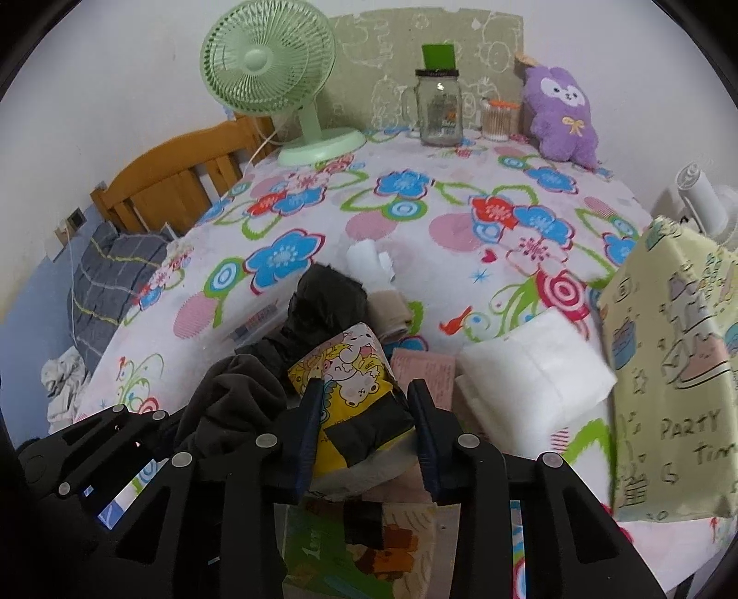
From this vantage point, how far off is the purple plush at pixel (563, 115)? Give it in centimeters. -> 29.4 cm
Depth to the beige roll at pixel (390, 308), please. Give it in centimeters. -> 18.6 cm
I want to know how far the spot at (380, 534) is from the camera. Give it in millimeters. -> 99 mm
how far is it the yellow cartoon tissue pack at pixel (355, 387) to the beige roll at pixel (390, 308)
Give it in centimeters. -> 8.5 cm
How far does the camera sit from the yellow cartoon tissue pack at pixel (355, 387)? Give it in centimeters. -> 11.1 cm
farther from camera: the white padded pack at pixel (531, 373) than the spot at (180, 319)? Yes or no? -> No
